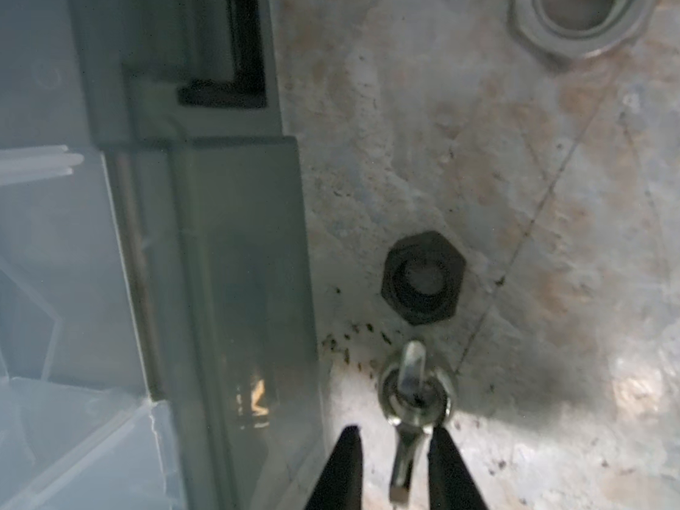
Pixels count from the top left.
To aim at the black hex nut at [423, 272], where should the TCP go, across and up or down? Report lengths in inches. Digits only. Positive means left and up.

[-0.3, 1.2]

Compute the distance along the gripper's forward axis from the finger tips to the black hex nut at [423, 272]. Report lengths in inches. Digits only.

0.8

